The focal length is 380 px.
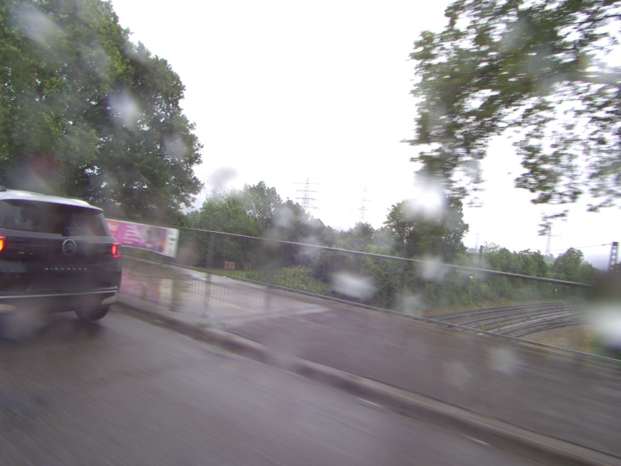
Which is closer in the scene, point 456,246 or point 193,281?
point 193,281

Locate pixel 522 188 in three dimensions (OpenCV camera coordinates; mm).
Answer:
(6923, -1384, 12458)

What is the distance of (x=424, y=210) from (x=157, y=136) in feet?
117

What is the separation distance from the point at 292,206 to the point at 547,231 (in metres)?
59.6

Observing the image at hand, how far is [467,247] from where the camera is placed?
222 feet

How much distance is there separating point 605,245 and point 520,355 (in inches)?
431

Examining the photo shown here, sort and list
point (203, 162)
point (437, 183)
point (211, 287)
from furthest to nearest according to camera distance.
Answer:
point (203, 162) → point (437, 183) → point (211, 287)

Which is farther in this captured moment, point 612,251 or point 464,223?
point 464,223

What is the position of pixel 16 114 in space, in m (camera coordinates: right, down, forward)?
(-16.71, -6.45, 22.25)

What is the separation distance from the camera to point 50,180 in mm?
26946

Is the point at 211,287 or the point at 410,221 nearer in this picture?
the point at 211,287

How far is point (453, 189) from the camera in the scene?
11.2 meters

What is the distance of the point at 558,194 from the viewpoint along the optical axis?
38.7 ft

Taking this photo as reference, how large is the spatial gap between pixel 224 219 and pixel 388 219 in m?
25.0

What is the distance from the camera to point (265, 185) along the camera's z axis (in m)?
68.9

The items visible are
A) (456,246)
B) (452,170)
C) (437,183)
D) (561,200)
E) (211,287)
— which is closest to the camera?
(211,287)

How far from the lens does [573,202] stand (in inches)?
510

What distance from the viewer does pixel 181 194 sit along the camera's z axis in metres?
37.7

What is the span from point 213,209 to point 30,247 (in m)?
54.2

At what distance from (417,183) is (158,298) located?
324 inches

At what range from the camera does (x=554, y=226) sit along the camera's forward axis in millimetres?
11886

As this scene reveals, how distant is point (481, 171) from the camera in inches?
405

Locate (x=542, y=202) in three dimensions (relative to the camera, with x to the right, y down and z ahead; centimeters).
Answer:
(744, -94, 1222)
